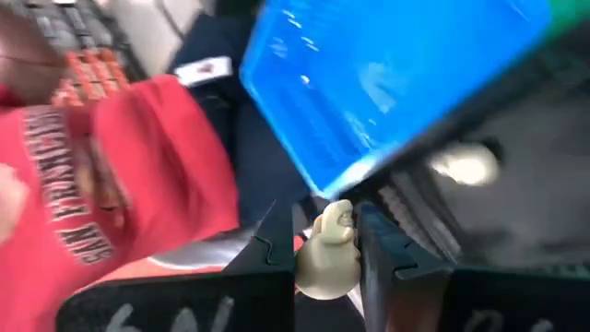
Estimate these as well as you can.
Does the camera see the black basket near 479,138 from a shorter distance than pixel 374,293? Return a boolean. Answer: false
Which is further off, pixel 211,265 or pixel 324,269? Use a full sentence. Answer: Comparing how far pixel 211,265 and pixel 324,269 are from the camera, the farther is pixel 211,265.
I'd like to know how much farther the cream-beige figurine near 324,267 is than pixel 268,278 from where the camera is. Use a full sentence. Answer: The distance from the camera to the cream-beige figurine near 324,267 exceeds that to pixel 268,278 by 34 mm.
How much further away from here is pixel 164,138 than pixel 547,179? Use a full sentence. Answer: Measured from the camera, pixel 164,138 sits behind pixel 547,179 by 355 mm.
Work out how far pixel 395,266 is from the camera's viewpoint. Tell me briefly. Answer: From the lens, pixel 395,266 is about 67 mm away.
